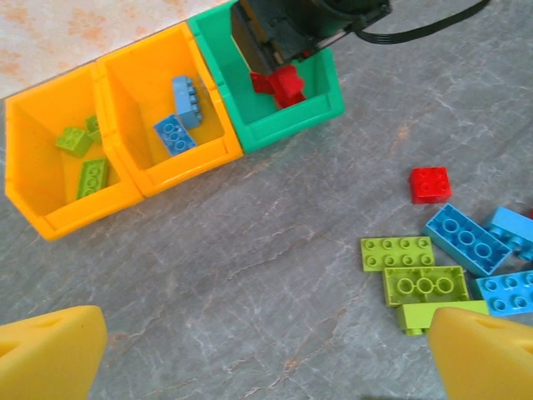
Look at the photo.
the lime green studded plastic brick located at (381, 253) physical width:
0.03 m
